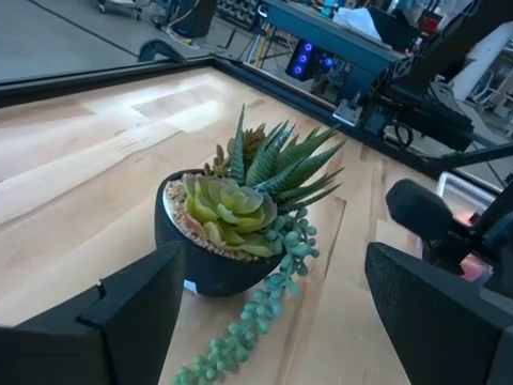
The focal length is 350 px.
up or down in the picture so the gripper points at the succulent pot near (222, 276)
Answer in a sentence.
Aiming the end effector at the succulent pot near (222, 276) requires, in the camera image, a move down.
how far to the potted plant near (232, 204) from the fingertips
Answer in a sentence.
Right now, the potted plant near (232, 204) is 10.9 cm from the gripper tips.
If I'm looking through this camera, how far away is the succulent pot near (222, 276)? Answer in a sentence.
The succulent pot near (222, 276) appears at a camera distance of 21.8 cm.
Side offset from my fingertips to the succulent pot near (222, 276)? Answer in a sentence.
The horizontal offset in the image from the tool tip to the succulent pot near (222, 276) is 2.5 cm to the left.
